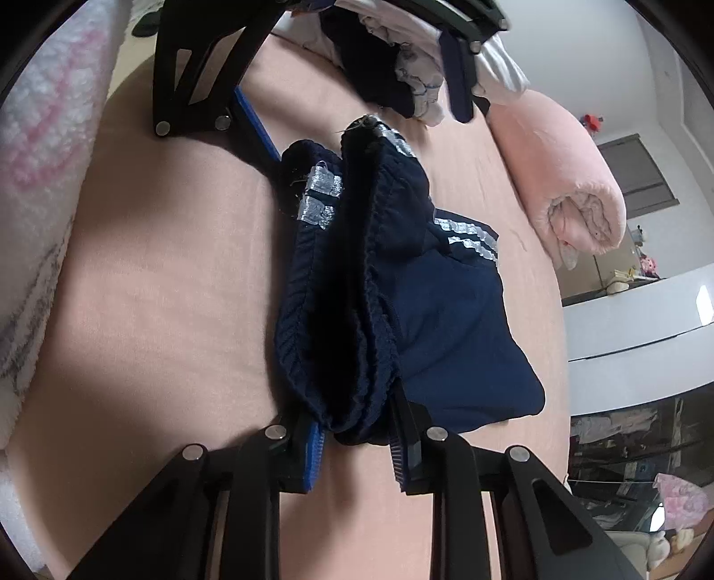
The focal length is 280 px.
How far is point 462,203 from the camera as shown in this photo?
260mm

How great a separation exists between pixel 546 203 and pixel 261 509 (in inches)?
38.27

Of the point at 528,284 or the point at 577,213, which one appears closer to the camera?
the point at 528,284

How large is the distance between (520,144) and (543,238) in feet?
1.252

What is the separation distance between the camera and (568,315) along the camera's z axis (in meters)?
1.536

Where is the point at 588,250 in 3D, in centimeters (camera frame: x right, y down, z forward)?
(101.8, -23.6, 87.3)

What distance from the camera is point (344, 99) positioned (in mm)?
163

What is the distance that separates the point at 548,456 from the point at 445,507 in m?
0.617

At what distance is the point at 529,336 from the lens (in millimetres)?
360

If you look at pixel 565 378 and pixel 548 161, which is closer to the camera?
pixel 548 161

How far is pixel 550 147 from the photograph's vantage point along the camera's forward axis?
23.30 inches

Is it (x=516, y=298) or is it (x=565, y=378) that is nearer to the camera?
(x=516, y=298)

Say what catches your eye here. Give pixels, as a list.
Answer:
- shorts [401,312]
- pink sheet [156,290]

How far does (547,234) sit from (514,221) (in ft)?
1.683

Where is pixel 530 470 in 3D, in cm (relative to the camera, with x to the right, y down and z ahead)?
(4.3, 4.2, 4.9)

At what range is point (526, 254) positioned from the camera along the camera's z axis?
1.664 feet

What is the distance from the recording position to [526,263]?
0.476 metres

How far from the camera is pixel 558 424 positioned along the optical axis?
54.4 centimetres
